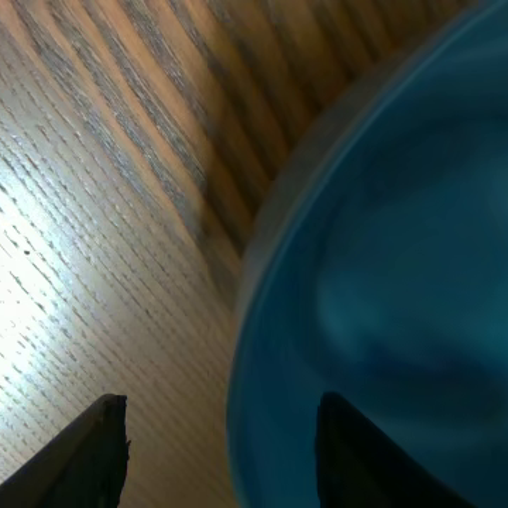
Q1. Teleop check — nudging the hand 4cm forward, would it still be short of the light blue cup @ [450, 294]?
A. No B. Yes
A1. B

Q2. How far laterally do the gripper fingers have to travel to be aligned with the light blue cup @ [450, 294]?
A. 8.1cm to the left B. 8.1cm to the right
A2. B

